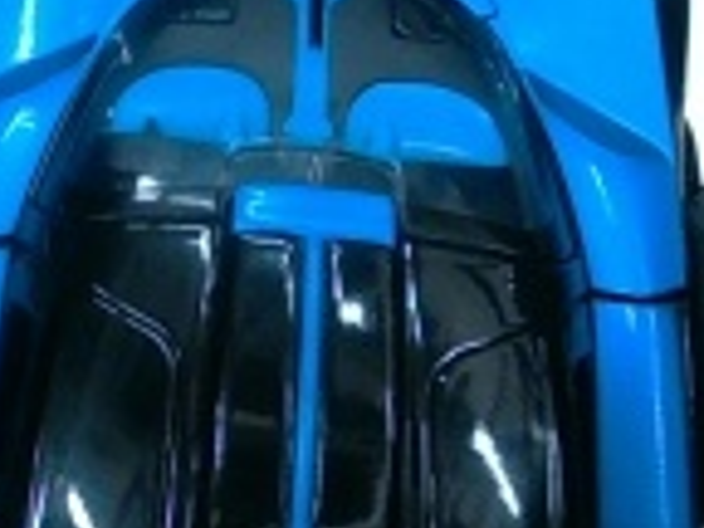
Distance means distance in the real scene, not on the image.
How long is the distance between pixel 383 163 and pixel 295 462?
0.025 m

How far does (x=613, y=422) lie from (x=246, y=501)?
0.092 ft

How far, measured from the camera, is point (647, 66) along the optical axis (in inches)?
3.61

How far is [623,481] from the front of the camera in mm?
83

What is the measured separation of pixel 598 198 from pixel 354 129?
20 millimetres

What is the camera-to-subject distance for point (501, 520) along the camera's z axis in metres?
0.082

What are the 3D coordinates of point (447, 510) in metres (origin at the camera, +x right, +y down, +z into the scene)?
(0.007, 0.018, 0.082)

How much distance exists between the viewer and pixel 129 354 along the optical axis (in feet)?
0.267

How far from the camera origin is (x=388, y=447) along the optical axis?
0.264 feet

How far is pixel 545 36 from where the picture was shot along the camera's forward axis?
9.1cm

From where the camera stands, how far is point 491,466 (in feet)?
0.273

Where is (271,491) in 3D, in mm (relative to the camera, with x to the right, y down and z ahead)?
(-6, 16, 78)

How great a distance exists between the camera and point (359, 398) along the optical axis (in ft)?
0.265

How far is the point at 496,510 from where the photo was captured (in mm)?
82

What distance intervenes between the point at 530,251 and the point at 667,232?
0.035ft

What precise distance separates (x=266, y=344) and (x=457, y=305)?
0.016m

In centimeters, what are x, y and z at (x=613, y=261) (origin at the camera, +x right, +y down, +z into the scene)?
(2.0, 0.0, 8.7)
